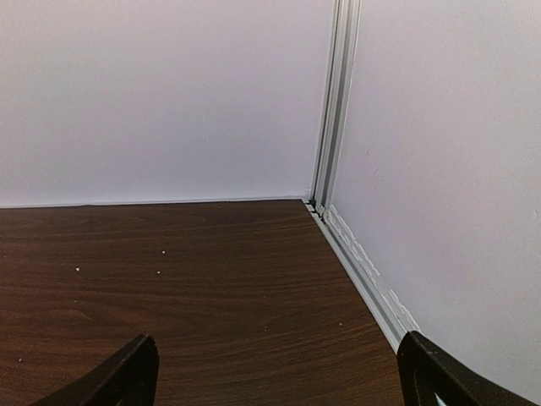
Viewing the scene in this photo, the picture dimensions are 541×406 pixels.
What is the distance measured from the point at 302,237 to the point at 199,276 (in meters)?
0.158

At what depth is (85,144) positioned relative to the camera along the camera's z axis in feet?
1.284

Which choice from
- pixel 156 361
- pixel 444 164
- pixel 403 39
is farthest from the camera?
pixel 403 39

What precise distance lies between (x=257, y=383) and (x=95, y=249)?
0.872 ft

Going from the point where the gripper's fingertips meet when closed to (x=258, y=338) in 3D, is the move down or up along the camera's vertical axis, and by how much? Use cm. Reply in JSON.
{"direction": "down", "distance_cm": 7.2}

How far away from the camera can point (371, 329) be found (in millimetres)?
260

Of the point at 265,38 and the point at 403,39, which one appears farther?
the point at 265,38

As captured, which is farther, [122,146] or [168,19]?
[122,146]

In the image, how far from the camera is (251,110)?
17.21 inches

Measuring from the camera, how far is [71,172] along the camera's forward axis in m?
0.402

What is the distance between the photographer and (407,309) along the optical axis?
0.302 metres

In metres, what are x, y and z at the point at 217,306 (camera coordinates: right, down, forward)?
(-0.058, 0.107, 0.274)

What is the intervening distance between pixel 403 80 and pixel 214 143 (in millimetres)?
295

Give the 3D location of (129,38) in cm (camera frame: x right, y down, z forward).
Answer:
(-21.6, -24.2, 34.2)

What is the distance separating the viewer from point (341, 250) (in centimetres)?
38.3

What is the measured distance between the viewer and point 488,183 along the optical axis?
7.87 inches

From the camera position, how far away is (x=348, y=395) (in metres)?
0.195

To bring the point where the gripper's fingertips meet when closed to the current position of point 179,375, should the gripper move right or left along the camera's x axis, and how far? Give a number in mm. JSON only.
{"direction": "left", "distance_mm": 80}

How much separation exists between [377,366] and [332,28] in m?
0.468

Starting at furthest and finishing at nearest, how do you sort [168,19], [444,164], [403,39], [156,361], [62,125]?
[62,125] > [168,19] > [403,39] > [444,164] > [156,361]

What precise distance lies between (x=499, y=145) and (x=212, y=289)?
311mm

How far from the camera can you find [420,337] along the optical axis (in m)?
0.081

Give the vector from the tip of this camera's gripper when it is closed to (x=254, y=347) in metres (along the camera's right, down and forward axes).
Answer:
(-0.019, 0.077, 0.144)

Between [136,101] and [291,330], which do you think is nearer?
[291,330]

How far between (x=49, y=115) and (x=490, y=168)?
58.5 centimetres

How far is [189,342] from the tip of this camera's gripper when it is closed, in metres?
0.175

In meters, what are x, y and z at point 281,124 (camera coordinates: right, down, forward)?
(0.011, -0.125, 0.458)
